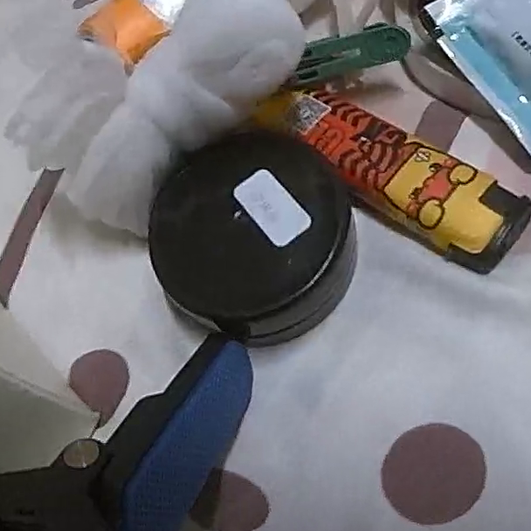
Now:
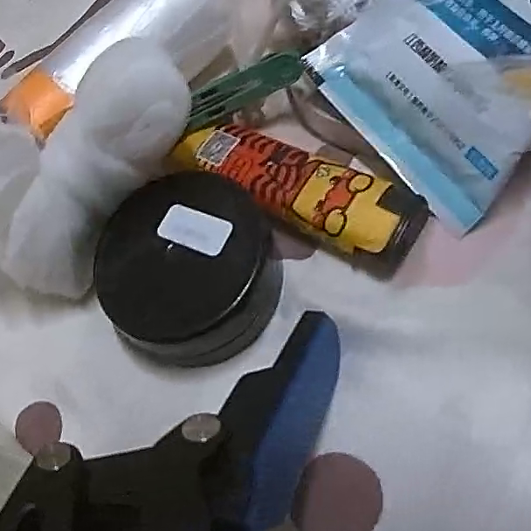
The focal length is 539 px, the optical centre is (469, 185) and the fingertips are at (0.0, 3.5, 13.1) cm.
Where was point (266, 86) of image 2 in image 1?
[366, 58]
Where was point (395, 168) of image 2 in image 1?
[514, 131]
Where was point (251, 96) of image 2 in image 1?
[349, 65]
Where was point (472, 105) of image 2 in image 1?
out of view
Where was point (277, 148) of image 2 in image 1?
[372, 122]
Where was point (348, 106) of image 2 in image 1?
[467, 63]
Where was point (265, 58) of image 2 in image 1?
[367, 28]
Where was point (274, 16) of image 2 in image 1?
out of view
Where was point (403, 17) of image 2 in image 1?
out of view
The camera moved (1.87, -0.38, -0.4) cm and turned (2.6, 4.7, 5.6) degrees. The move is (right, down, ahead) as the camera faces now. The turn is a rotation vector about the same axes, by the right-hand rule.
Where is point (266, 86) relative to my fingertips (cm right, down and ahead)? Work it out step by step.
Match in image 1: (366, 58)
Lens distortion: too large to triangulate
Depth by eye ≈ 14.6 cm
Right of the camera ≈ -5.9 cm
Down from the camera ≈ -2.8 cm
Offset = (right, down, depth) - fingertips = (-5.9, -2.8, 14.6) - (0.0, 3.5, 13.1) = (-5.9, -6.3, 1.5) cm
Would closing now pinch that exact spot? no
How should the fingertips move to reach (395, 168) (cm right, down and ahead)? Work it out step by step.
Match in image 1: (514, 131)
Lens distortion: small
Corrected for the turn = (514, 131) rotated by (-2.6, -4.7, -5.6) degrees = (465, 154)
Parallax in x = 465 - 395 = 70 px
Pixels from centre = 465 - 469 = -4 px
Depth = (focal length × move right - pixels from centre × move ahead) / parallax = (539 × 1.87 - (-4) × (-0.4)) / 70 = (1007.93 - 1.6) / 70 = 1006.33 / 70 = 14.4 cm
Right of the camera = (x - centre x) × depth / focal length = (395 - 469) × 14.4 / 539 = -2.0 cm
Down from the camera = (y - centre y) × depth / focal length = (168 - 185) × 14.4 / 539 = -0.5 cm
Offset = (right, down, depth) - fingertips = (-2.0, -0.5, 14.4) - (0.0, 3.5, 13.1) = (-2.0, -4.0, 1.3) cm
Would closing now pinch that exact spot? no
